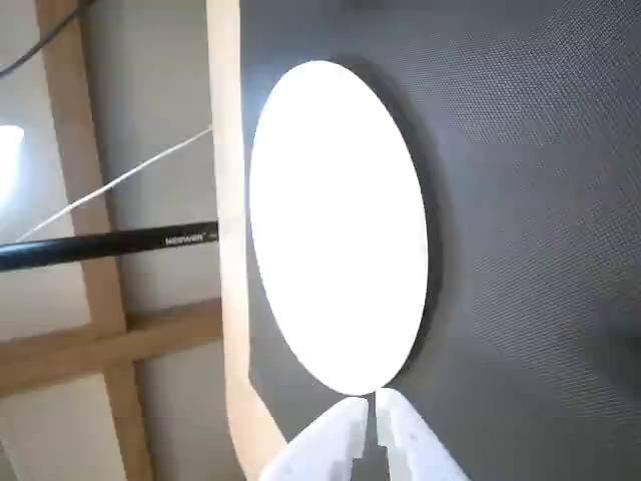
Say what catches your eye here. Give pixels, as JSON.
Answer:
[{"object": "white dish", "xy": [336, 225]}, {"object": "black pole", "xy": [111, 246]}]

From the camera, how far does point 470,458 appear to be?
0.145m
